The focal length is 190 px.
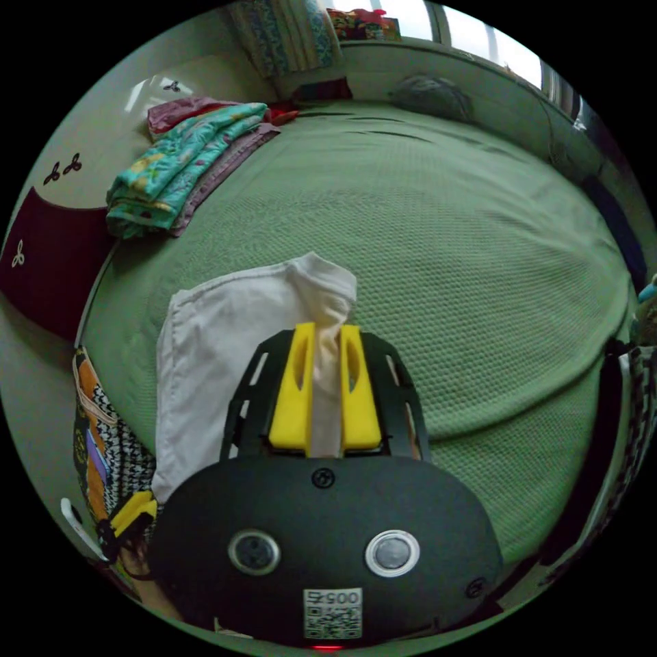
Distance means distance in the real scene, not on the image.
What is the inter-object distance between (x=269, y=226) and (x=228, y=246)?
0.074 m

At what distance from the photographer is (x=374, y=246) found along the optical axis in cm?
20.8

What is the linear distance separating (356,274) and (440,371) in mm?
128

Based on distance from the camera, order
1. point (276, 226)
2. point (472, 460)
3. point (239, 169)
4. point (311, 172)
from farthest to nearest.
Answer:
point (239, 169) → point (311, 172) → point (276, 226) → point (472, 460)

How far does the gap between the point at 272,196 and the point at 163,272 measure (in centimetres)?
26.0

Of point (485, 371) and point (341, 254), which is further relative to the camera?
point (341, 254)

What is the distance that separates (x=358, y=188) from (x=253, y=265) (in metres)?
0.203

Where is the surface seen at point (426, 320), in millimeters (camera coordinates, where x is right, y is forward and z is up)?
(93, 174, 12)

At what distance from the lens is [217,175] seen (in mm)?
349

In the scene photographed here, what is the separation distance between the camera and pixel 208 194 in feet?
1.157

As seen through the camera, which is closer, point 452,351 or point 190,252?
point 452,351

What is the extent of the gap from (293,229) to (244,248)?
76 millimetres

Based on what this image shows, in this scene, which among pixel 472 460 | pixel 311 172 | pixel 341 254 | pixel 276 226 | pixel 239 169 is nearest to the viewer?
pixel 472 460

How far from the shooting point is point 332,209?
0.793ft

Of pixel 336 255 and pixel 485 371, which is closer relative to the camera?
pixel 485 371

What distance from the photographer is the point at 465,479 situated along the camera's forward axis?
0.125m

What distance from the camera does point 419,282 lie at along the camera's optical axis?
0.185 meters

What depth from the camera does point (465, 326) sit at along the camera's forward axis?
167 mm

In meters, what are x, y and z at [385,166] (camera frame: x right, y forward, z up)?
(0.101, 0.271, 0.310)

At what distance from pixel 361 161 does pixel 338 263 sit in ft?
0.922

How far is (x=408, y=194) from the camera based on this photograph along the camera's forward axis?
234 millimetres

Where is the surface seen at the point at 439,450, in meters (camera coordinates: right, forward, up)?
(0.098, 0.140, -0.107)

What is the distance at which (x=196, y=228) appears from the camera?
0.310 metres
